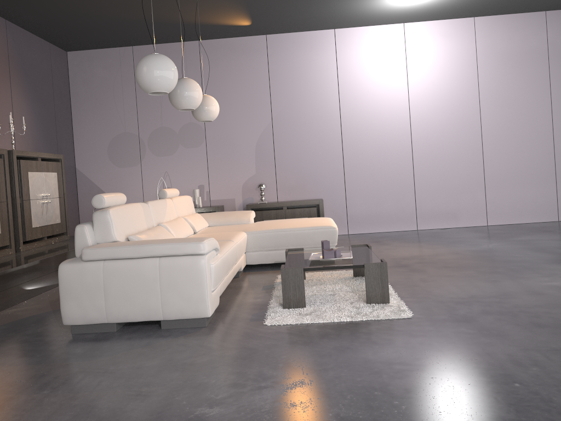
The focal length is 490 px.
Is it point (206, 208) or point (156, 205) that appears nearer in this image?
point (156, 205)

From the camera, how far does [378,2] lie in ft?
20.0

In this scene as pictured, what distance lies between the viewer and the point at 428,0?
615 cm

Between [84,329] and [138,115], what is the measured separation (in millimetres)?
4729

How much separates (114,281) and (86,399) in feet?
3.24

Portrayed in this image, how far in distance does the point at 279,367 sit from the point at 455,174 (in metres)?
5.48

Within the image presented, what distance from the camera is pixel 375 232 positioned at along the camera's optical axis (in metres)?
7.08

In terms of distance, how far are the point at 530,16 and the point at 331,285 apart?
17.9ft

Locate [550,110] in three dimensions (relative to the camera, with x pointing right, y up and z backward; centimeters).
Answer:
(386, 108, -692)

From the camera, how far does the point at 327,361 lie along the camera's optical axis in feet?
7.49

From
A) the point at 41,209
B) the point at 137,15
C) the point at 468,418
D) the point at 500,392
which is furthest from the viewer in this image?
the point at 137,15

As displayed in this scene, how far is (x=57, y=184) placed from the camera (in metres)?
5.93

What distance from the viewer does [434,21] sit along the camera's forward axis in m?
6.98

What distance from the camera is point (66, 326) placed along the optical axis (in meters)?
3.20

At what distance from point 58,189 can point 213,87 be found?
260cm

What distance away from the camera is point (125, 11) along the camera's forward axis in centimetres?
579

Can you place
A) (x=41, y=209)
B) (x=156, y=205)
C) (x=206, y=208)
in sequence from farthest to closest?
(x=206, y=208)
(x=41, y=209)
(x=156, y=205)

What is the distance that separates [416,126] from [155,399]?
5.87 metres

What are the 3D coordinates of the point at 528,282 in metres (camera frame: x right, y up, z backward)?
(1.81, -0.70, -3.54)

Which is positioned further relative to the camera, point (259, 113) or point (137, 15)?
point (259, 113)

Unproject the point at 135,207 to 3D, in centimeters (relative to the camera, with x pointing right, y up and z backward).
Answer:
(-111, -16, -370)

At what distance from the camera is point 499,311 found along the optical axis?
9.46 ft

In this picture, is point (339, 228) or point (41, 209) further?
point (339, 228)
